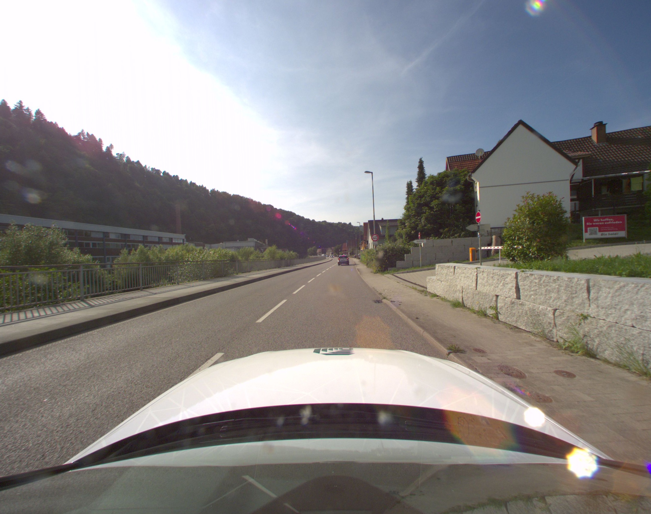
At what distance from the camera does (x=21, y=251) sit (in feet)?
82.5

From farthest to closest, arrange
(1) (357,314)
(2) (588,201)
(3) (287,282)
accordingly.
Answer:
(2) (588,201)
(3) (287,282)
(1) (357,314)

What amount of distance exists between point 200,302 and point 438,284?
318 inches

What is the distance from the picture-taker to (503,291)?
4.80 m

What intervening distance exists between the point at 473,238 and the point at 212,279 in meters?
18.0

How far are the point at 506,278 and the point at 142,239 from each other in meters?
87.6

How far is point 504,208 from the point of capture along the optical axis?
1777 cm

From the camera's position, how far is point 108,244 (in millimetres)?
60122

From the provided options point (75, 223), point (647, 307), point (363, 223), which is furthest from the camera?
point (363, 223)

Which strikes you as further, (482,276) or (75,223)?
(75,223)

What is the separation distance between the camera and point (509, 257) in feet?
24.6

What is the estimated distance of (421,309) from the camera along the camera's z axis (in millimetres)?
6410

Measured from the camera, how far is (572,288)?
11.3ft

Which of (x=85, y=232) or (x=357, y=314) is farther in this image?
(x=85, y=232)

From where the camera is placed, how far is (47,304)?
26.8 feet

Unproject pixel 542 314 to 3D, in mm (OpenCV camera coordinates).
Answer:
(3434, 949, 3942)

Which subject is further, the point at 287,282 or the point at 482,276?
the point at 287,282

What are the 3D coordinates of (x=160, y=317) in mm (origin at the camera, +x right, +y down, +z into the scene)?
(-4483, 1608, 6438)

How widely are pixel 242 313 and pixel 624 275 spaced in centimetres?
734

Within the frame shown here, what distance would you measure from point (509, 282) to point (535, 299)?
59 centimetres

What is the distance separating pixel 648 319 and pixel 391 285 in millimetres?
8918

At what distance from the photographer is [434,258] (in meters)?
17.2

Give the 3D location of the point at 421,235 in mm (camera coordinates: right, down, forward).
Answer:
(7667, -1637, 20353)
